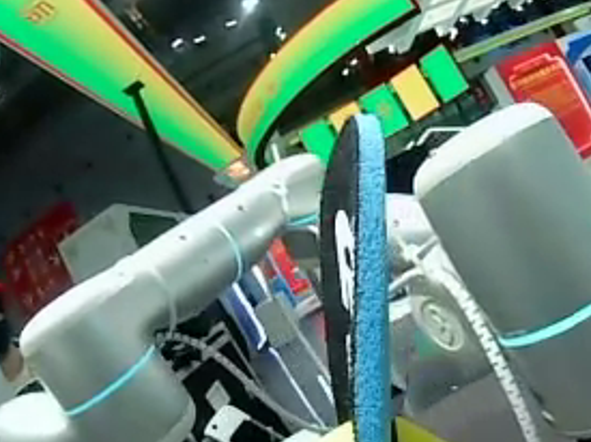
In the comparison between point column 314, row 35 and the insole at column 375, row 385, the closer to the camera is the insole at column 375, row 385.
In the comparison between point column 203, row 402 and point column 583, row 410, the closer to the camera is point column 583, row 410.
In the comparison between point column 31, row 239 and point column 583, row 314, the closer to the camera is point column 583, row 314.
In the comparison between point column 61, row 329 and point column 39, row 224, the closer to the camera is point column 61, row 329.
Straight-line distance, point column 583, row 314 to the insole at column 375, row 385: 0.16 m.
